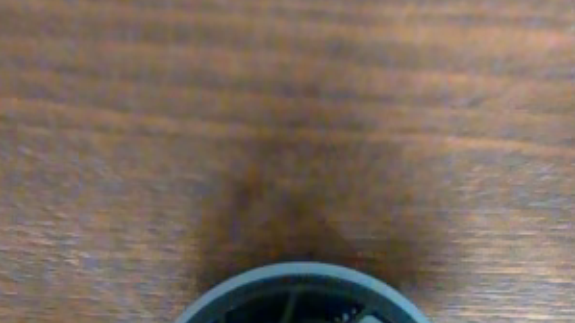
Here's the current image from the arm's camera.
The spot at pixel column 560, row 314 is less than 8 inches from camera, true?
yes
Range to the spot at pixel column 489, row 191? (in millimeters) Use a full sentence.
In camera coordinates, the spot at pixel column 489, row 191 has a depth of 120 millimeters.
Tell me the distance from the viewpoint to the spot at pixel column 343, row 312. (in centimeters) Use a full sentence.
In camera coordinates, the spot at pixel column 343, row 312 has a depth of 9.8 centimeters.
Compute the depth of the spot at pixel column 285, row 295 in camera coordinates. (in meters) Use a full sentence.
The spot at pixel column 285, row 295 lies at roughly 0.098 meters from the camera.
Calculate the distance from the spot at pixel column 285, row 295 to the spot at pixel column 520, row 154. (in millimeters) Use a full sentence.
Going straight from the spot at pixel column 285, row 295 to the spot at pixel column 520, row 154 covers 55 millimeters.
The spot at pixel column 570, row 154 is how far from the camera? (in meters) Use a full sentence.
Looking through the camera, the spot at pixel column 570, row 154 is about 0.118 meters away.
